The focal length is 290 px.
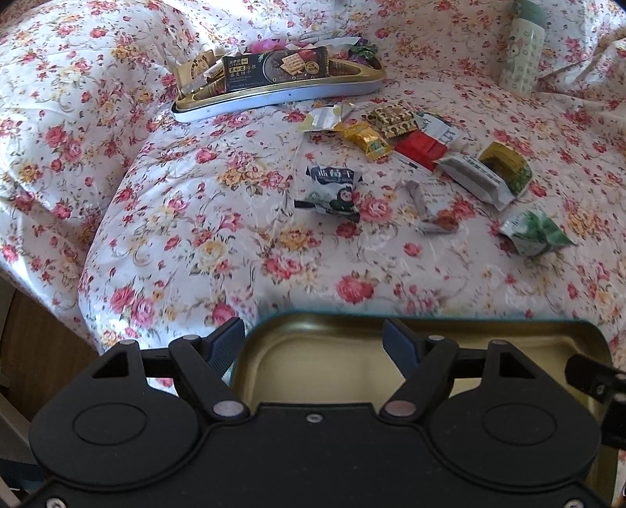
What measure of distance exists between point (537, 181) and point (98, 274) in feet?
1.556

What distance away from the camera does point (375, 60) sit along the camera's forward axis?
13.55 inches

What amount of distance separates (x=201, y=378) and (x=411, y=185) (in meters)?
0.229

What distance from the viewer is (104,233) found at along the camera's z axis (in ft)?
0.844

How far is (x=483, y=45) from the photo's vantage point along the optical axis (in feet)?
1.218

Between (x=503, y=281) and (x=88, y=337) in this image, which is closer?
(x=503, y=281)

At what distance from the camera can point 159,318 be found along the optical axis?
0.682 ft

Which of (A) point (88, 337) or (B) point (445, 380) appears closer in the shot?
(B) point (445, 380)

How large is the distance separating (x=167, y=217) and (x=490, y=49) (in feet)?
1.972

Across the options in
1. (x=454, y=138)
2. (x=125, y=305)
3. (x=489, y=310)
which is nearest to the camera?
(x=489, y=310)

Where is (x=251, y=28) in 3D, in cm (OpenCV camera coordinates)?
(-11.5, -40.8, 40.0)

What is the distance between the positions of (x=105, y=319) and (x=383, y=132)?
1.092 ft

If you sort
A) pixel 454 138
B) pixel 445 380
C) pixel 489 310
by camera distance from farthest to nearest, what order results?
pixel 454 138
pixel 489 310
pixel 445 380

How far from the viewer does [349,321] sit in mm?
191

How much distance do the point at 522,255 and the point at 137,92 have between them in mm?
518

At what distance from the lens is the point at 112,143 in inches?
12.31

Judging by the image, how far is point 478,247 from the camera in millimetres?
215

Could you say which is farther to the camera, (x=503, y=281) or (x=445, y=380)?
(x=503, y=281)

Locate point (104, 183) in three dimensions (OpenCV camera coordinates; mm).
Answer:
(-283, -96, 308)

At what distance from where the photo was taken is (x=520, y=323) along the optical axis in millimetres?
170

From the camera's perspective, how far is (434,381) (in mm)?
68

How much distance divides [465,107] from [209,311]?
1.294 ft

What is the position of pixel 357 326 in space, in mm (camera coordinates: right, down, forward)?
(29, 49, 193)
